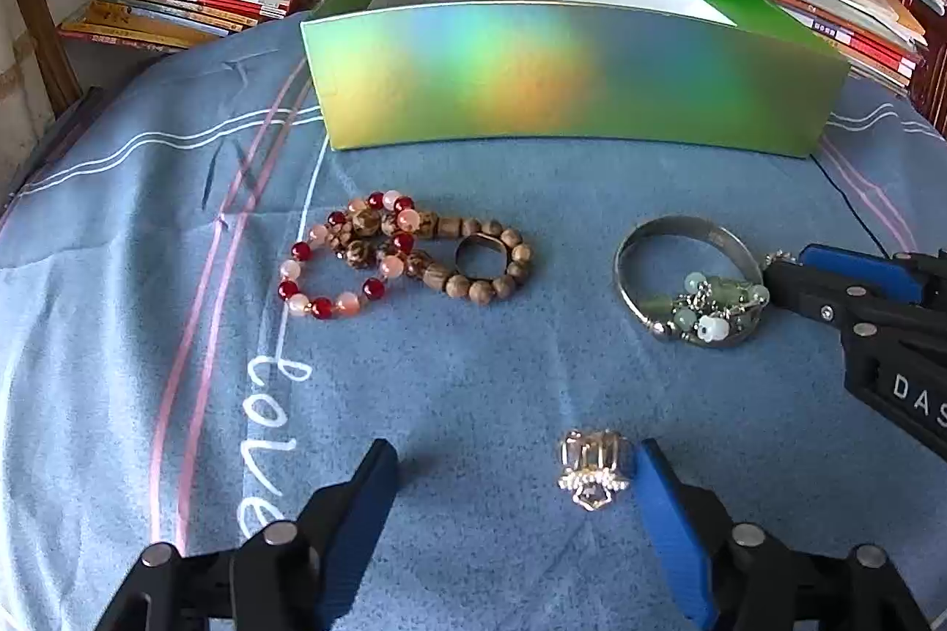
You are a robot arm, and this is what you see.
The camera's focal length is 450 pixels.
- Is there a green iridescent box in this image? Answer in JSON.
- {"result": true}
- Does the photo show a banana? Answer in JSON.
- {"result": false}
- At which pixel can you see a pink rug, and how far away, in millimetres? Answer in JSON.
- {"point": null, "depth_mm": null}
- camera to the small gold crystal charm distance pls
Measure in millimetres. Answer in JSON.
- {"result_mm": 113}
